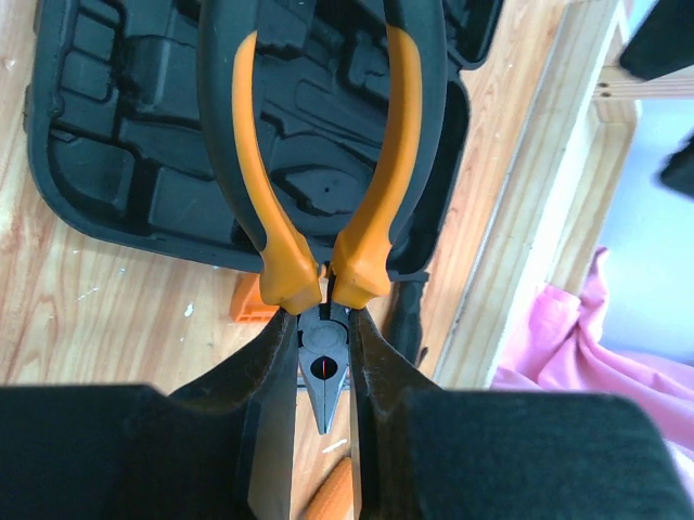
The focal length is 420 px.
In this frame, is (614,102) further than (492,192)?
Yes

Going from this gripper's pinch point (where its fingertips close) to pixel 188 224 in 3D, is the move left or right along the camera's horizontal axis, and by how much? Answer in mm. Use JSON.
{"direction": "left", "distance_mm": 58}

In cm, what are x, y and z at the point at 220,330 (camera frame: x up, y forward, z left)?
(-4.1, 23.2, 6.8)

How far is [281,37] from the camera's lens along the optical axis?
0.188 metres

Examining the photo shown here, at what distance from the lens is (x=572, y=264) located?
0.585 m

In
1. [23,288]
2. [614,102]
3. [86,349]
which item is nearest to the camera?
[23,288]

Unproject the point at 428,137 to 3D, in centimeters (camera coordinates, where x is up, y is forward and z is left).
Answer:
(2.9, 10.2, -2.1)

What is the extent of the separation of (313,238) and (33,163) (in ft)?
0.459

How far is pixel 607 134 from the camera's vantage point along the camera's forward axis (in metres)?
0.602

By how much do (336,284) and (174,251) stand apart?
79mm

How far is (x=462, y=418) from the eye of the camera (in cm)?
3.2

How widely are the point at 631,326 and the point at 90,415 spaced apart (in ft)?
2.268

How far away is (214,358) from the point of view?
0.233m

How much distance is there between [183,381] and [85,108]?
13.9 cm

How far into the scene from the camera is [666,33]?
127 millimetres

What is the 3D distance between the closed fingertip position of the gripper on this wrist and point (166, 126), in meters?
0.101

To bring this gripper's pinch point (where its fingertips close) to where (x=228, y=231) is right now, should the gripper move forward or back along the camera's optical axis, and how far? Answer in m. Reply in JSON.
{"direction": "forward", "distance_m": 0.039}

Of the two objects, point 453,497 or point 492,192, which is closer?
point 453,497

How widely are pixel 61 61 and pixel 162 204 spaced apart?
5.6 centimetres

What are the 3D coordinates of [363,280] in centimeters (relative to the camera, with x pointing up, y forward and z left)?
(-0.7, 12.1, -0.6)

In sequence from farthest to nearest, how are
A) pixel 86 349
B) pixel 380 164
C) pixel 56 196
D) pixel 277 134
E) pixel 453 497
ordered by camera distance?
pixel 277 134
pixel 86 349
pixel 56 196
pixel 380 164
pixel 453 497

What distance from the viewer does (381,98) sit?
0.804 ft

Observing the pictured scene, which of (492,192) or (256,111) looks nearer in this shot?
(256,111)

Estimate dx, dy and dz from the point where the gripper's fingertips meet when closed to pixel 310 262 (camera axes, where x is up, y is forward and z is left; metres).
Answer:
(0.018, -0.031, 0.003)

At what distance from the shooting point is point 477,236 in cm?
42.9

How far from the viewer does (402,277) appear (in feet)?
0.942

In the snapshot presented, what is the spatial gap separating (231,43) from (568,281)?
60.2 cm
